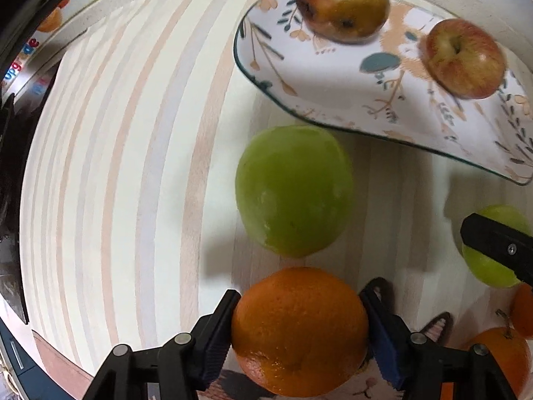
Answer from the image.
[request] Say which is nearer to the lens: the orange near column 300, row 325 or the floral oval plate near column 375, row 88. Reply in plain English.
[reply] It's the orange.
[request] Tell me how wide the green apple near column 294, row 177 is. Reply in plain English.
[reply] My estimate is 0.050 meters.
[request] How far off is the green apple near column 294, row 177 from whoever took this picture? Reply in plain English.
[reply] It's roughly 0.081 meters from the lens.
